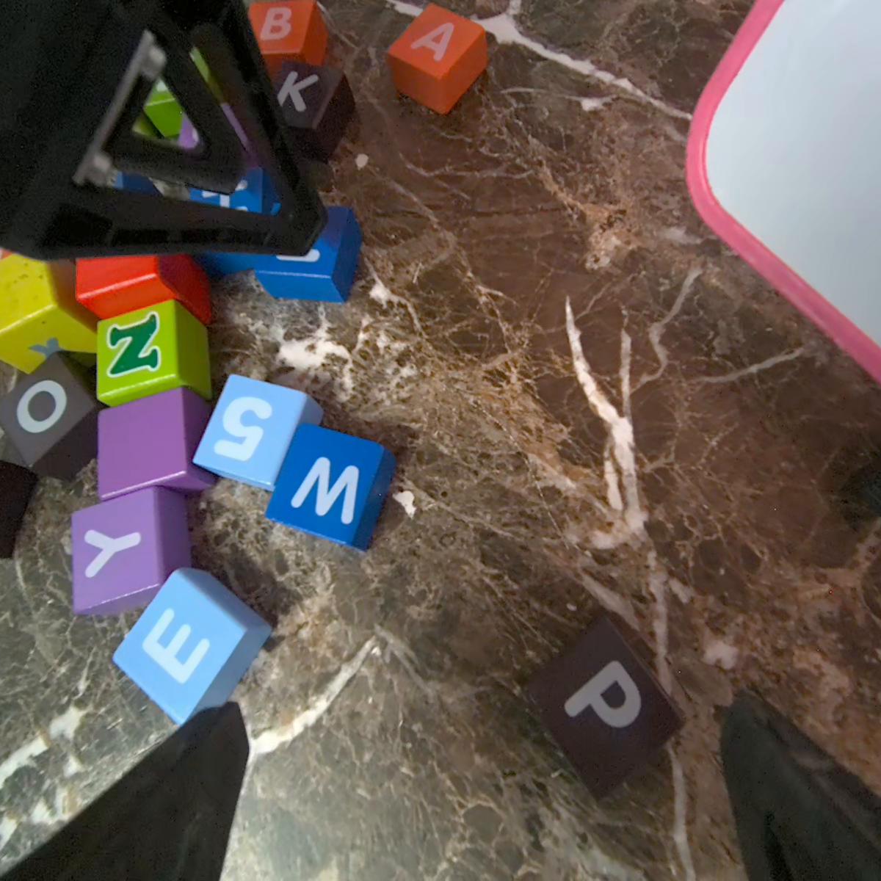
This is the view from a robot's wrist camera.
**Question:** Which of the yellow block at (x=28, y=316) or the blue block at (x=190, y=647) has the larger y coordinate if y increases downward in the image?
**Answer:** the blue block

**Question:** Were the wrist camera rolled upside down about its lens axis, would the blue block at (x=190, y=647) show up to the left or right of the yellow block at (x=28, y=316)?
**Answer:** left

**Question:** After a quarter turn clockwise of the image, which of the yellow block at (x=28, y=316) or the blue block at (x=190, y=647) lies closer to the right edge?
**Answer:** the yellow block

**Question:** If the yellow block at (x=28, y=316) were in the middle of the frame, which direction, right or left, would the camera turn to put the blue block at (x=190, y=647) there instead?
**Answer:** right

